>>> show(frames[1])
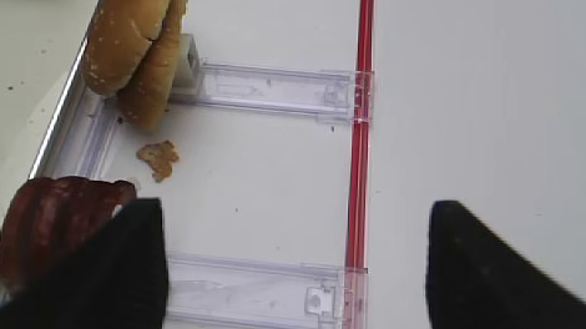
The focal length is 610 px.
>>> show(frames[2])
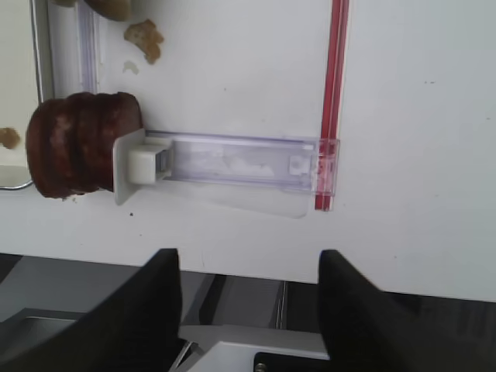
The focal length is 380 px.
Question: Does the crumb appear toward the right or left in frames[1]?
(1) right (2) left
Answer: 2

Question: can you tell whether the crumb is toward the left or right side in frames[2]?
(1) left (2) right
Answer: 1

